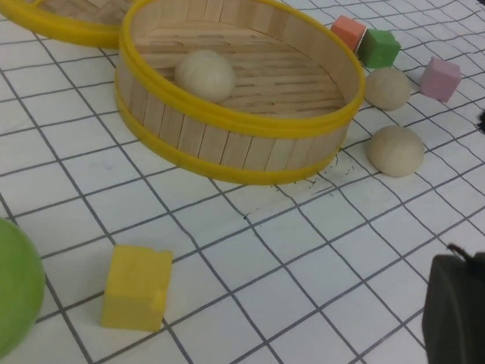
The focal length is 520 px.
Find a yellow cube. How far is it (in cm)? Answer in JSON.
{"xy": [137, 284], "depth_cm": 29.4}
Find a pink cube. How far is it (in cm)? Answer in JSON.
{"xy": [442, 75], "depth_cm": 60.8}
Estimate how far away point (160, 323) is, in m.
0.304
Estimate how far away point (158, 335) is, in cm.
30.9
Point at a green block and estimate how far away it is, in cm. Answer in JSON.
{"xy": [378, 50], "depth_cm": 63.2}
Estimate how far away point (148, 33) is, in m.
0.495
